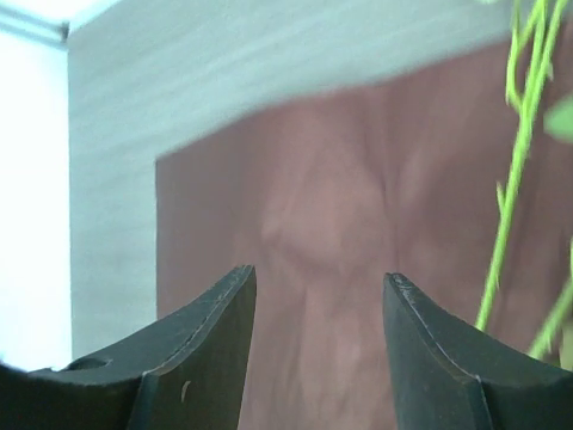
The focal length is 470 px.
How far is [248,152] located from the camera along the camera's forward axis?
35.6 cm

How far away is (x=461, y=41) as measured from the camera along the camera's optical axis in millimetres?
260

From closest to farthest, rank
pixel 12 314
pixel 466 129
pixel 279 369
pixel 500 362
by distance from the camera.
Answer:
1. pixel 500 362
2. pixel 466 129
3. pixel 279 369
4. pixel 12 314

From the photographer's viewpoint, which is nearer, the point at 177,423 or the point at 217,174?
the point at 177,423

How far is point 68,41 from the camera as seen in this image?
602 mm

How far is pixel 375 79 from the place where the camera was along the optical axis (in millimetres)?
296

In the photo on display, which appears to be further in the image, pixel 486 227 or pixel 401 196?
pixel 401 196

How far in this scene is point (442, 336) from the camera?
0.089m

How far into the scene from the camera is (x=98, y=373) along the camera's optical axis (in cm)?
6.8

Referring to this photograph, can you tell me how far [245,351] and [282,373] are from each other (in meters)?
0.211

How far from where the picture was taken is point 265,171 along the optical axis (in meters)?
0.343

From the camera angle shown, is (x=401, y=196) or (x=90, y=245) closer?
(x=401, y=196)

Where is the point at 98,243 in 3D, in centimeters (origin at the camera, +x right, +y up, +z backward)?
(-20.7, -3.1, -53.2)

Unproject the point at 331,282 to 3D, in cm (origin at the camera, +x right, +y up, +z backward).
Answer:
(3.0, -4.5, -30.8)

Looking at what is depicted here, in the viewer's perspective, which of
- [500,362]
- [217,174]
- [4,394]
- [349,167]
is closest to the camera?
[4,394]

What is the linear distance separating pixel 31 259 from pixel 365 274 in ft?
1.602

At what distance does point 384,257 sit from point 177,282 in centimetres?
21.5

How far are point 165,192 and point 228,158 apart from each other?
3.95 inches

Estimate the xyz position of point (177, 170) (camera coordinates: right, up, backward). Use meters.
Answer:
(-0.098, 0.040, -0.433)

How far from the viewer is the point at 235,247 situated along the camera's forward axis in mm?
368

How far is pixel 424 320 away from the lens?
9.8 centimetres

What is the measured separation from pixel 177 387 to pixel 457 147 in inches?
8.78

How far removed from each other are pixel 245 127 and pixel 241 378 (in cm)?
25.3
